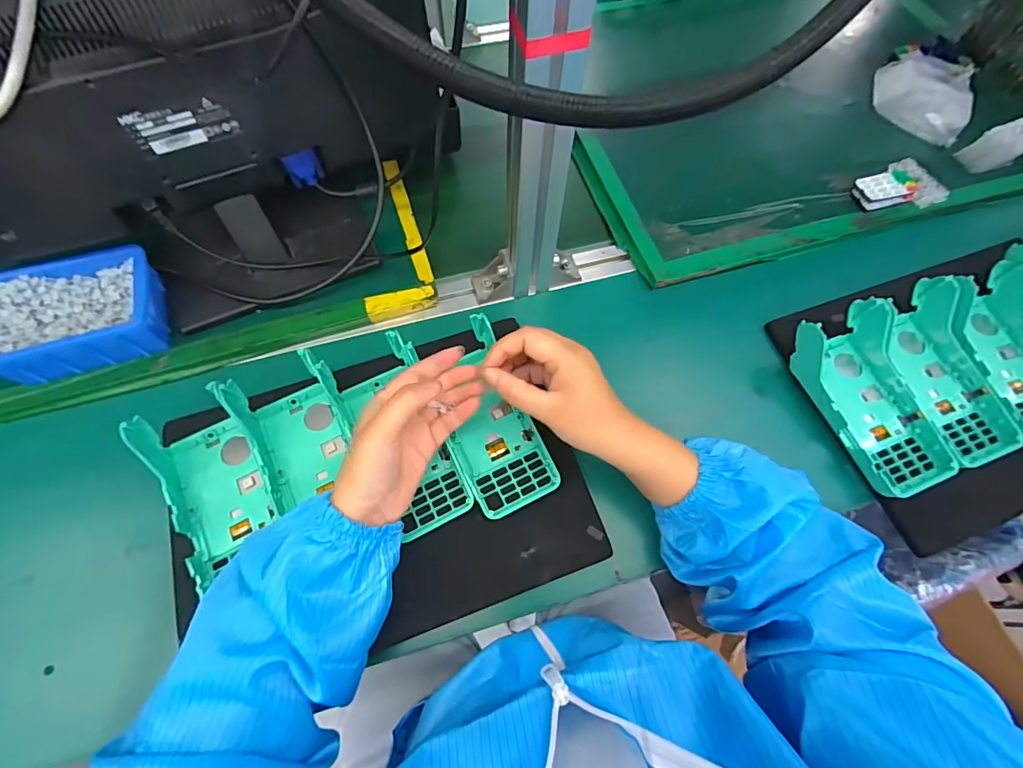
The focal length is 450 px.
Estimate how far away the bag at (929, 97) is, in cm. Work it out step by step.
Edge pixels: (871, 97), (974, 97)
True size ~ 13.1 cm
Apparent size = 974 - 871 = 103 px
Distance from the camera = focal length * true size / apparent size = 450 * 13.1 / 103 = 57.2 cm
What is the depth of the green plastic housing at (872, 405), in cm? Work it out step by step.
Edge pixels: (805, 321), (923, 490)
True size ~ 18.8 cm
Apparent size = sqrt((923 - 805)**2 + (490 - 321)**2) = 206 px
Distance from the camera = focal length * true size / apparent size = 450 * 18.8 / 206 = 41.1 cm
